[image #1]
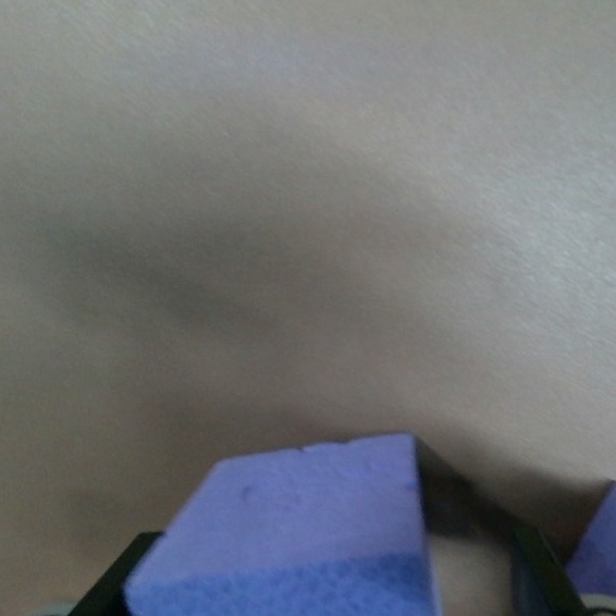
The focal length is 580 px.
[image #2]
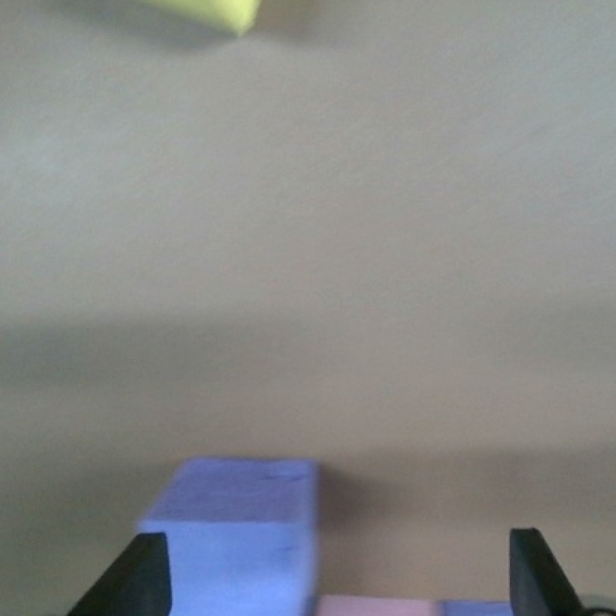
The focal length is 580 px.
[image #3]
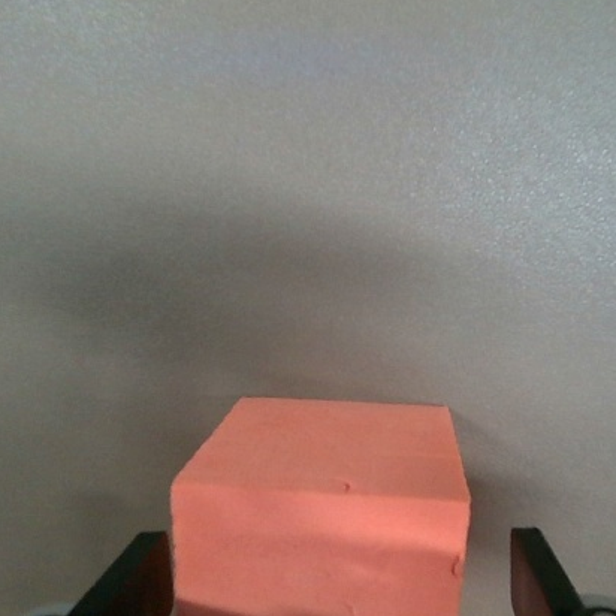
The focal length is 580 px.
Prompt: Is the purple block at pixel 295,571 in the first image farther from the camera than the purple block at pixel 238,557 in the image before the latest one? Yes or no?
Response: no

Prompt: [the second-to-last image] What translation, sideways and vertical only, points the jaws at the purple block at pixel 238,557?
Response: left 4.4 centimeters, down 3.7 centimeters

